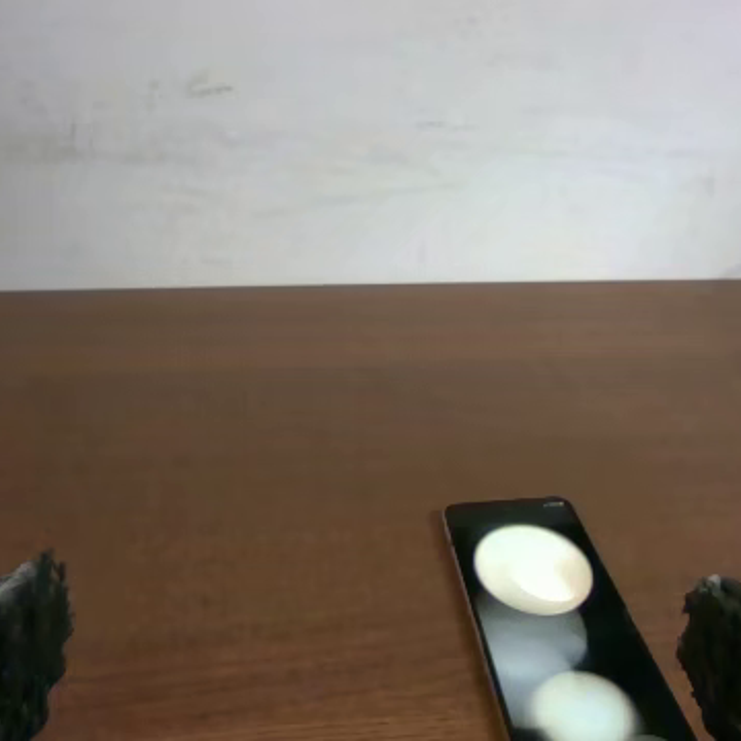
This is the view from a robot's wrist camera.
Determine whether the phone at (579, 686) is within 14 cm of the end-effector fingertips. nope
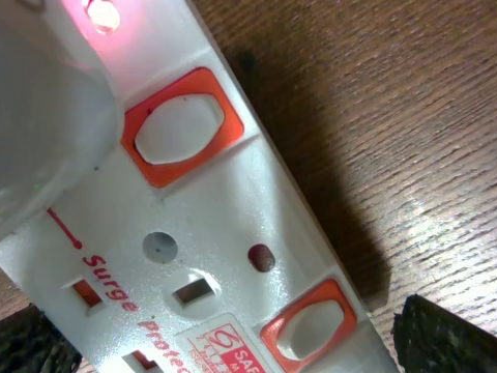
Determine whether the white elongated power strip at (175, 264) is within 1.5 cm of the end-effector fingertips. nope
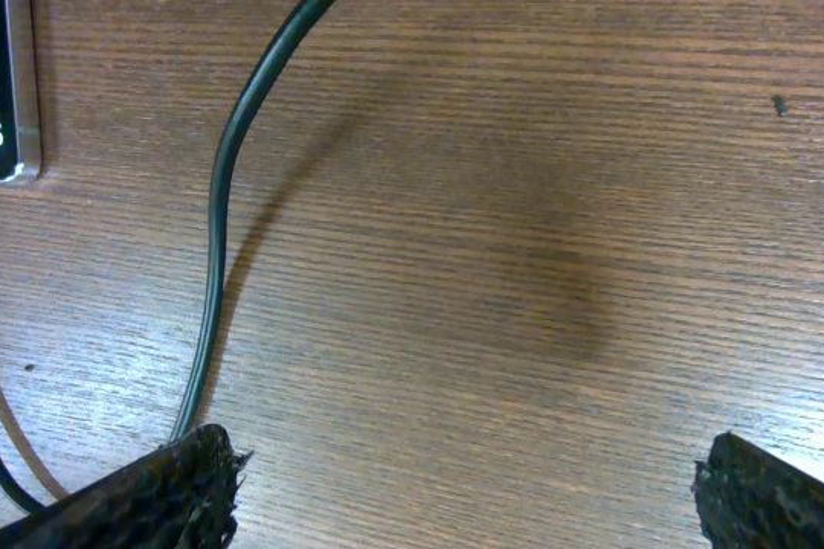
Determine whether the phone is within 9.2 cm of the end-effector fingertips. nope
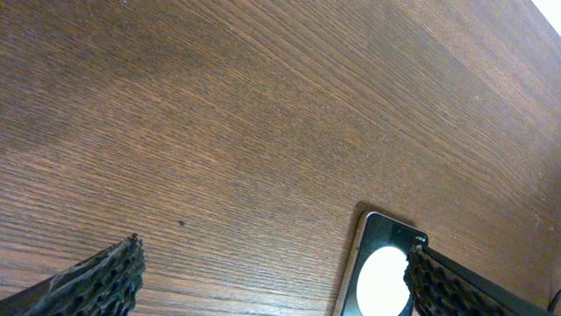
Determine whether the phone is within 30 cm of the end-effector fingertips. yep
